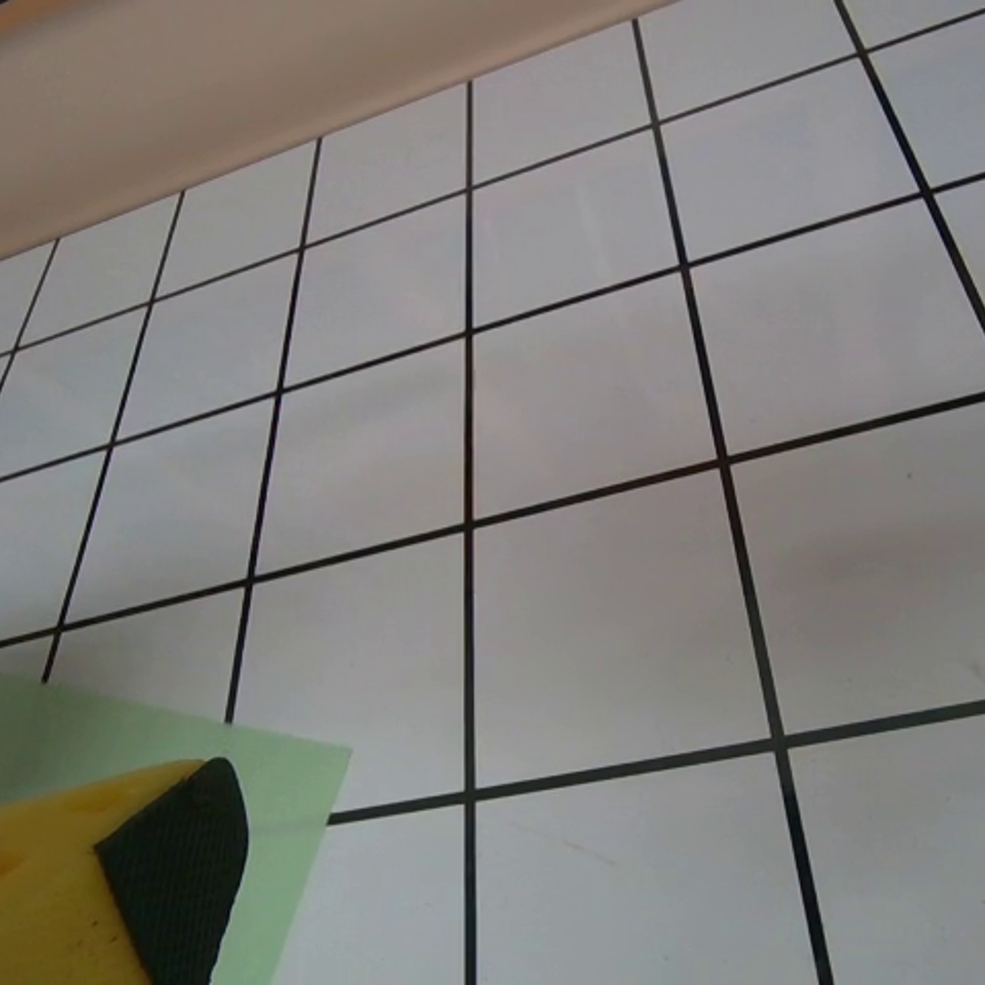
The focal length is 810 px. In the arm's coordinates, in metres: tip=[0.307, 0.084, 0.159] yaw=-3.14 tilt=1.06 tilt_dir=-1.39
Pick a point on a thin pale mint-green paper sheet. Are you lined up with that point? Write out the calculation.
Thin pale mint-green paper sheet: pixel (33, 739)
Going straight down, the gripper lands at: (803, 919)
Error right in the picture ≈ -0.299 m
Error up in the picture ≈ 0.074 m
Picture right, in the arm's axes = (cos(yaw), sin(yaw)) = (cos(-3.14), sin(-3.14)) = (-1.000, -0.002)
Picture up, in the arm's axes = (-sin(yaw), cos(yaw)) = (0.002, -1.000)
Move = error right × picture right + error up × picture up = -0.299 × (-1.000, -0.002) + 0.074 × (0.002, -1.000) = (0.299, -0.073) m
Goal = tip + move = (0.307, 0.084) + (0.299, -0.073) = (0.606, 0.011) m
Length of the move = √(0.299² + (-0.073)²) = 0.308 m
Lined up (within 0.02 m)? 0.308 ≥ 0.02, so no
